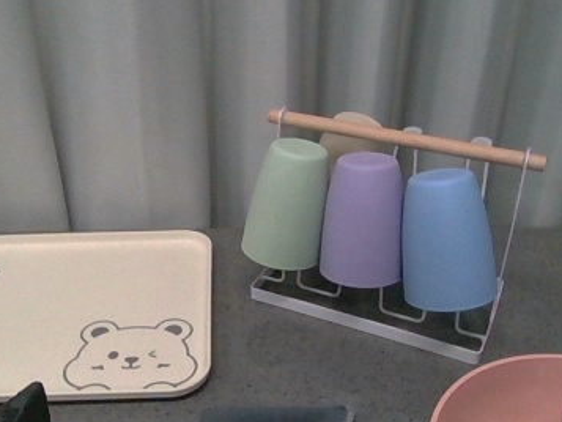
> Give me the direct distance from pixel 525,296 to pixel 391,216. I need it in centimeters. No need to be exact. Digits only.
22
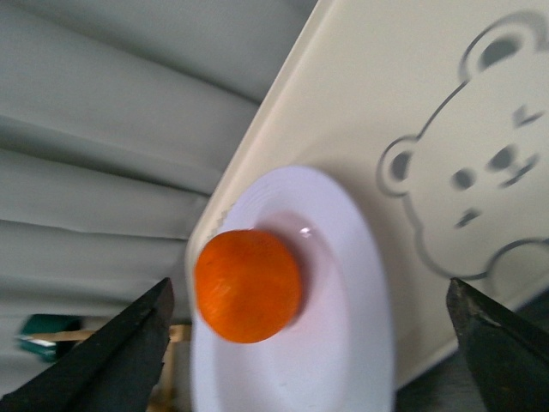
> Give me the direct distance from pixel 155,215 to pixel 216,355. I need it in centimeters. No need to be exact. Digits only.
20
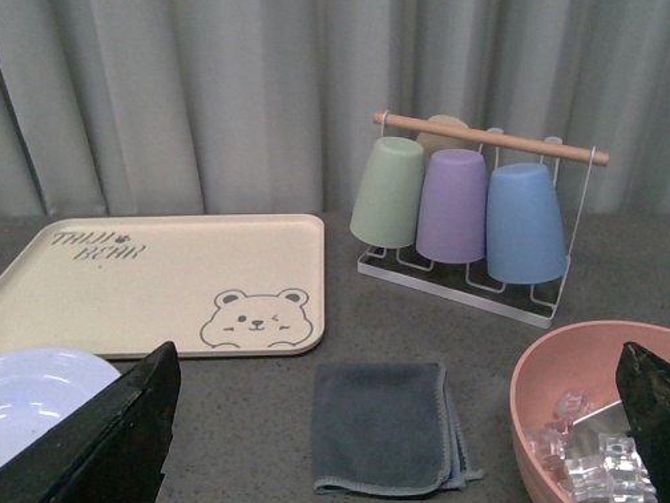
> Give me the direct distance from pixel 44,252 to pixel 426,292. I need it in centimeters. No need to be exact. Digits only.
50
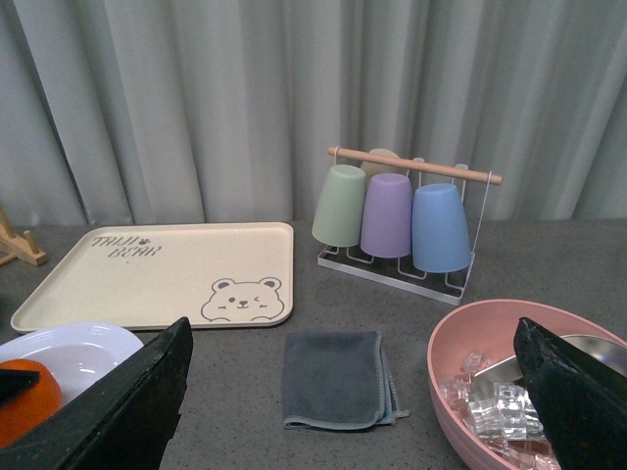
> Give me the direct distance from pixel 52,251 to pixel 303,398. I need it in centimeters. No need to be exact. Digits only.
55
